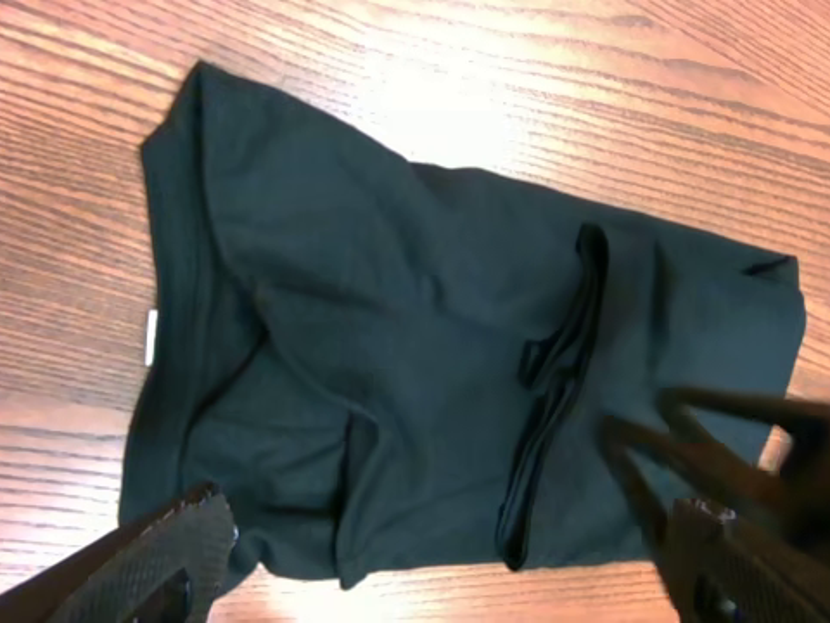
In the camera image, which side of the small white tag at [151, 338], left or right, is the one farther from the gripper?
left
If this photo were flipped top-to-bottom, on which side would the small white tag at [151, 338] appear, left or right?
left
